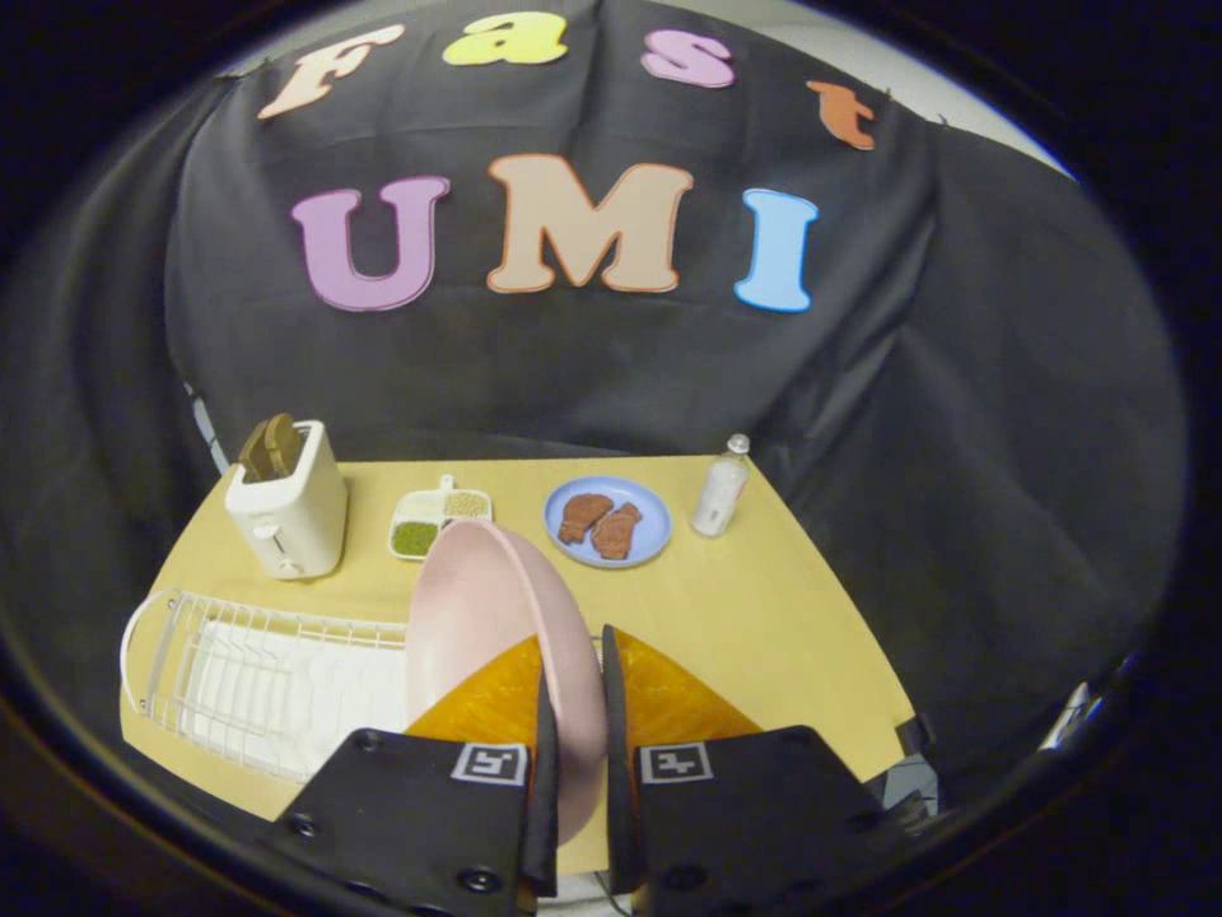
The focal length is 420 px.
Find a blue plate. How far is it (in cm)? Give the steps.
Location: (649, 536)
Edges: (545, 522), (670, 522)
Size in the image = 670 - 545 = 125 px
Real size: about 19.2 cm
Depth = focal length * real size / size in the image = 420 * 19.2 / 125 = 64.5 cm
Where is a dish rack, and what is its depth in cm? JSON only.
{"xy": [270, 679], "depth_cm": 32.6}
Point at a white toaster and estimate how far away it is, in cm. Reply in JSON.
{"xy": [288, 511], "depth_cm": 41.6}
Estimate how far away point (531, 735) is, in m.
0.08
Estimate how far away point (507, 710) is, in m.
0.09
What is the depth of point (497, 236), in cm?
59.2
